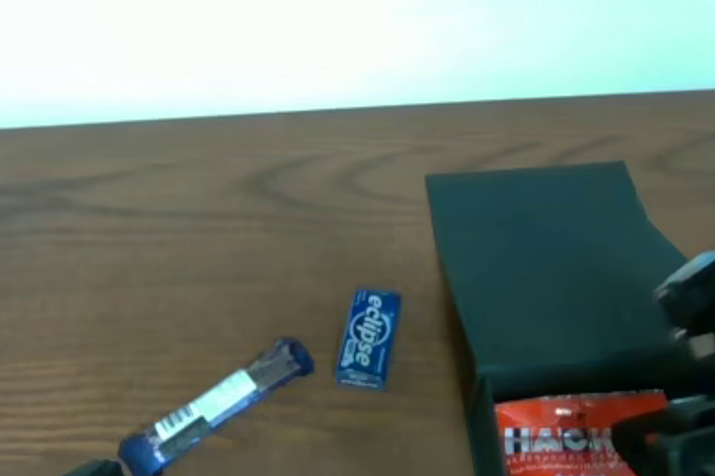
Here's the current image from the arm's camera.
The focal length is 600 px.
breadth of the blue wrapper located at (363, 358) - 3.5 cm
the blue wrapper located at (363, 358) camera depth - 45.1 cm
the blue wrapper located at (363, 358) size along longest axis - 7.8 cm
